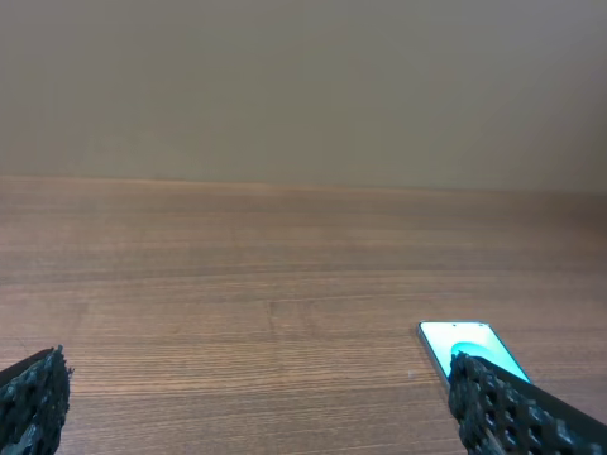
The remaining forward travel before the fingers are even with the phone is 21.0 cm.
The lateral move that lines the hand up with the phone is 16.1 cm to the right.
